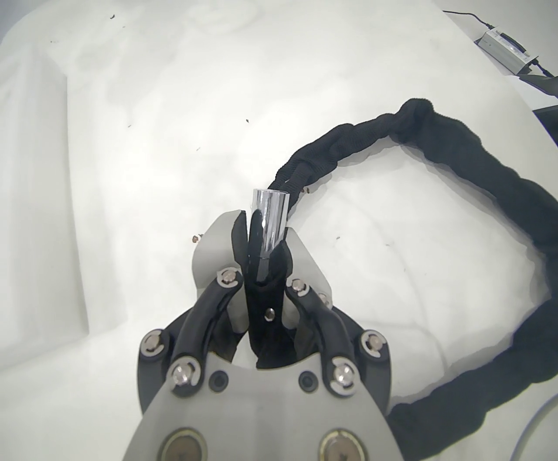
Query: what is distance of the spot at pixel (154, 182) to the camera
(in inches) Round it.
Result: Roughly 6 in.
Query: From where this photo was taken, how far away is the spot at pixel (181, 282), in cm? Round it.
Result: 13 cm or so.
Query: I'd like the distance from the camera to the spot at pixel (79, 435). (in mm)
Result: It's roughly 113 mm from the lens.
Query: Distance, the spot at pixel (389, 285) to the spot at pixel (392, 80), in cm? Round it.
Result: Roughly 16 cm in a straight line.
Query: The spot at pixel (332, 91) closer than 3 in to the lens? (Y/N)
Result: N
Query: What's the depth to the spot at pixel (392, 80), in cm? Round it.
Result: Maybe 16 cm.
